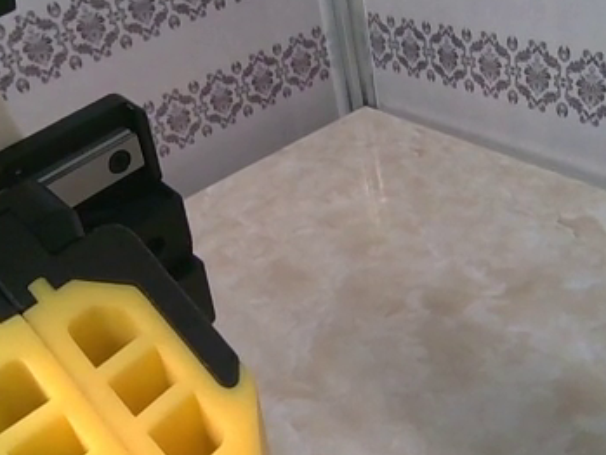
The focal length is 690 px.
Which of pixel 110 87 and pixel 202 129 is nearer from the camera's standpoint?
pixel 110 87

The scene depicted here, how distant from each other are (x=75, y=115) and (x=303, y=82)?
2.480ft

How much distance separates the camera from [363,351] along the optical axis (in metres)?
0.523

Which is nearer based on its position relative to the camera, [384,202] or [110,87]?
[384,202]

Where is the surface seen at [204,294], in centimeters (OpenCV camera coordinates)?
(-2.7, 1.8, 18.1)

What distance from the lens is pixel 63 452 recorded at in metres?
0.109

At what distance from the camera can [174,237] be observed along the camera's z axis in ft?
0.570

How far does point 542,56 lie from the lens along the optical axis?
67.9 cm

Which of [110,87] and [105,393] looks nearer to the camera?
[105,393]

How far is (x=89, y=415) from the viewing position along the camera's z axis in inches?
4.25

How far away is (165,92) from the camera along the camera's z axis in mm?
790

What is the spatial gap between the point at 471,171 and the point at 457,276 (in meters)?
0.173

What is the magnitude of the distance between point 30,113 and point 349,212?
34.9 centimetres

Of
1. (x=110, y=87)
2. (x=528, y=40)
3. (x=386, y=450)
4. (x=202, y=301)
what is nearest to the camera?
(x=202, y=301)

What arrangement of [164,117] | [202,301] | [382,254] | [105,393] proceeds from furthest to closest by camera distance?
[164,117] → [382,254] → [202,301] → [105,393]

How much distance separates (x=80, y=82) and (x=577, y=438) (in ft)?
1.917

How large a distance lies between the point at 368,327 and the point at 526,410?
0.141m

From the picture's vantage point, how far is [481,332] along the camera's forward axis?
515 millimetres

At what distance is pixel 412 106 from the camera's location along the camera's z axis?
2.863 feet

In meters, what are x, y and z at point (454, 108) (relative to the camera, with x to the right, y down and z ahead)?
(0.172, -0.135, 0.812)

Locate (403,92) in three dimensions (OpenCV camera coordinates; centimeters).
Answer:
(12.4, -16.6, 87.7)

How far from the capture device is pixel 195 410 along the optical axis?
0.115m

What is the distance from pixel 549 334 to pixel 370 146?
36.0cm
